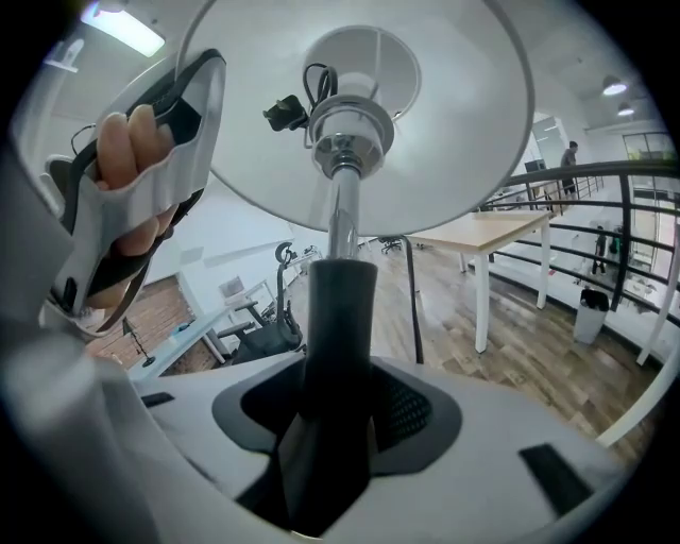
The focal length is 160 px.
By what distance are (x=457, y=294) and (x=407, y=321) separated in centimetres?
61.5

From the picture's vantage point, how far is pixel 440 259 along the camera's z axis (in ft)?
7.83

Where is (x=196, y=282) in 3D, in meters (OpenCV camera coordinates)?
(-1.951, 0.154, 1.736)

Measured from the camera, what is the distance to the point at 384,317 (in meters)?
1.67

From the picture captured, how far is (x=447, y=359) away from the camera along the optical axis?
87.7 centimetres

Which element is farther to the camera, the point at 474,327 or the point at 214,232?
the point at 214,232

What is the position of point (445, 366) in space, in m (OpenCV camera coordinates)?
(0.684, 0.620, 0.843)

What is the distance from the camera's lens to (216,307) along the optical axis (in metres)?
1.95

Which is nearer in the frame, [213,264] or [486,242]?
[486,242]

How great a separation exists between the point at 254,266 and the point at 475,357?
144.16 inches

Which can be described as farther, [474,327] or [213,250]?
[213,250]

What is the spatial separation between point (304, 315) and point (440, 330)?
6.482ft

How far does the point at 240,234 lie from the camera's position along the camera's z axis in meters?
2.99

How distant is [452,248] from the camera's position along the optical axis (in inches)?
32.12

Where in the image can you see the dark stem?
(338,309)

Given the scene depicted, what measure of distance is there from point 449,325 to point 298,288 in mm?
3732

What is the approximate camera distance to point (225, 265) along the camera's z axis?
7.847 ft

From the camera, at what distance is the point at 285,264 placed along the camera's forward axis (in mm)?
1219
